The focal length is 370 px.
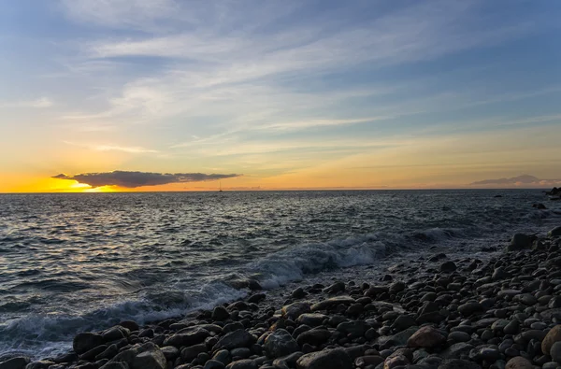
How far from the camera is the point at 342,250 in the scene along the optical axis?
1795cm

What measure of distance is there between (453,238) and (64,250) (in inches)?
879

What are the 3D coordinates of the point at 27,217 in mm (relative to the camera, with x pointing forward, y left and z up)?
(43531, 29624, -3833)

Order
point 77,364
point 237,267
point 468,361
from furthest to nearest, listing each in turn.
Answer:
1. point 237,267
2. point 77,364
3. point 468,361

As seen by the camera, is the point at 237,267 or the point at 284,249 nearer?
the point at 237,267

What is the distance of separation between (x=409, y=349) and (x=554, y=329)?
202 cm

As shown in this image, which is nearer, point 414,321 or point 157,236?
point 414,321

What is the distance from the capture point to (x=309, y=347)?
650 centimetres

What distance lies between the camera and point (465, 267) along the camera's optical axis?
45.3 ft

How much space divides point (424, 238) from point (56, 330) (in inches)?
773

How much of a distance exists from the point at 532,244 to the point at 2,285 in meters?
21.4

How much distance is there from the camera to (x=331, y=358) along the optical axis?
5.57m

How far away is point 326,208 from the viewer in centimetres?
5088

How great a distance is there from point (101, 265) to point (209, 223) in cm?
1752

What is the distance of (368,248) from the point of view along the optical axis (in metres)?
18.5

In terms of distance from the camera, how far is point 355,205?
58281 millimetres

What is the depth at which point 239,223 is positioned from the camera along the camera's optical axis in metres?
32.1

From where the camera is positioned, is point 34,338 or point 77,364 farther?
point 34,338

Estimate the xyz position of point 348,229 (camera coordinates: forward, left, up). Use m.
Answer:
(26.14, -4.77, -3.16)

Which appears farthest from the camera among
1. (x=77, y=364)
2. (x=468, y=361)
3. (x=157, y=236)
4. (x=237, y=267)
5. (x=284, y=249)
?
(x=157, y=236)

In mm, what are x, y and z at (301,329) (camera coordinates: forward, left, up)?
(7375, -417, -2876)

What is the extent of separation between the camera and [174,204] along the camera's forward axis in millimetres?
77562

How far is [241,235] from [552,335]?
20.0 meters
